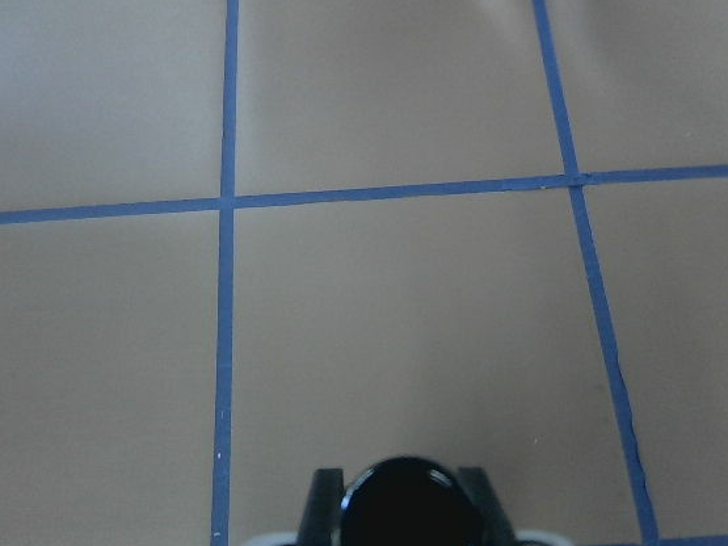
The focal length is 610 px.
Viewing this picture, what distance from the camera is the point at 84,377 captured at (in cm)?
37.9

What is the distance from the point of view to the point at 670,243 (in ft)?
1.349

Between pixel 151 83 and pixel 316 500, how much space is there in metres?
0.419

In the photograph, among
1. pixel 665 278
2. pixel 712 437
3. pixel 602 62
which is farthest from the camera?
pixel 602 62

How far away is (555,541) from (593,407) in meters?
0.081

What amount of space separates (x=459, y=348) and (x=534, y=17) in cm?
28.5

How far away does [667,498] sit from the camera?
34.6 centimetres

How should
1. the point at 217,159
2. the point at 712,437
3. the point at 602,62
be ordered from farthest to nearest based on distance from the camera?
the point at 602,62, the point at 217,159, the point at 712,437

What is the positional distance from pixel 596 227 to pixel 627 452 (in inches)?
5.85

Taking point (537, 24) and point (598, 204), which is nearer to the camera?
point (598, 204)

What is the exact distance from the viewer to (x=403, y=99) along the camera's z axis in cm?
46.2

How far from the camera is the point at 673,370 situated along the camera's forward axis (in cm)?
37.6

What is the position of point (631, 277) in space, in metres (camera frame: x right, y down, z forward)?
(0.175, 0.003, 0.401)

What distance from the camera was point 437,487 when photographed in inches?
5.38

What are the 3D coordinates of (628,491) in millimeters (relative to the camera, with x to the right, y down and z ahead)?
(152, 125, 348)

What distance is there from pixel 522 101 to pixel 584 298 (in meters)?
0.160

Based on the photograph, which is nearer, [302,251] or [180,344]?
[180,344]

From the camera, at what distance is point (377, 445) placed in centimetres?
36.0

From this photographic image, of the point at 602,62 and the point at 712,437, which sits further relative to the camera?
the point at 602,62

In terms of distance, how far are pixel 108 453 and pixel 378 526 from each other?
282mm

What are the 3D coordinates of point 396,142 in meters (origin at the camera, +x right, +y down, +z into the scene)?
(0.024, -0.096, 0.447)

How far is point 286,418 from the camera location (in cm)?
36.8

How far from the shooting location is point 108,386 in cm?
37.7
